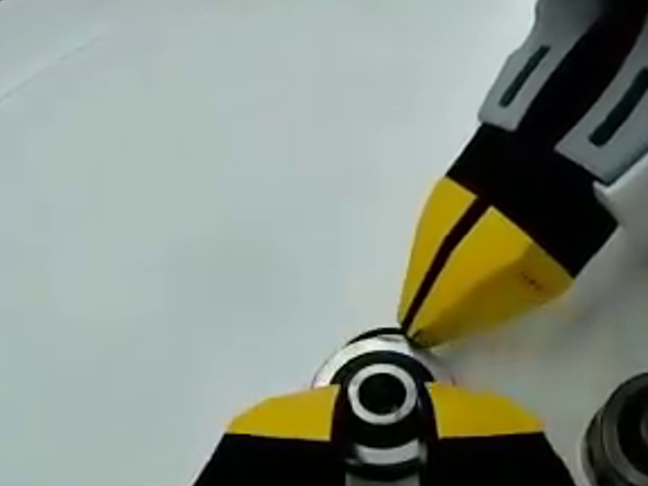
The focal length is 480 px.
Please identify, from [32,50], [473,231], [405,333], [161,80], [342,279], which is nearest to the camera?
[473,231]

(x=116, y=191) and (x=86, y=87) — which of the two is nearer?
(x=116, y=191)

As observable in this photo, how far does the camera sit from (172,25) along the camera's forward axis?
1.383ft

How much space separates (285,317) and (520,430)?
10.8 centimetres

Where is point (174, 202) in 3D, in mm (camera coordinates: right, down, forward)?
(-75, -18, 232)

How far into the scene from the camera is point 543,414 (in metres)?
0.136

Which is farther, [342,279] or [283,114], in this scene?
[283,114]

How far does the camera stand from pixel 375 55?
319mm

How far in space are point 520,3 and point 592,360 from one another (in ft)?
1.173

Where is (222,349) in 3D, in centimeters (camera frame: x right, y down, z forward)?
(-3.8, 3.9, 17.2)

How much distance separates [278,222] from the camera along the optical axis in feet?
0.700

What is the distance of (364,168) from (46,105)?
0.287 meters

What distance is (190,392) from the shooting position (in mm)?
161

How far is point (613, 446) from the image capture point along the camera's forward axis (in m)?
0.108

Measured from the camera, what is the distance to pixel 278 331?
0.571 feet

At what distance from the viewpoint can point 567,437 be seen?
129 millimetres

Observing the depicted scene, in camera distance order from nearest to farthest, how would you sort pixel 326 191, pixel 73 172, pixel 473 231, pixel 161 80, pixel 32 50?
pixel 473 231
pixel 326 191
pixel 73 172
pixel 161 80
pixel 32 50

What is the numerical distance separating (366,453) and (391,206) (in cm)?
11.6

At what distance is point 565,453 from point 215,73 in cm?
31.6

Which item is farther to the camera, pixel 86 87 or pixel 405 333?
pixel 86 87

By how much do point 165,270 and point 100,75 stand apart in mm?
251

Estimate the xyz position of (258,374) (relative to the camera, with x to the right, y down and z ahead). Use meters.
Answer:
(-0.024, 0.046, 0.163)

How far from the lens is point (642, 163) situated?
9.1 centimetres
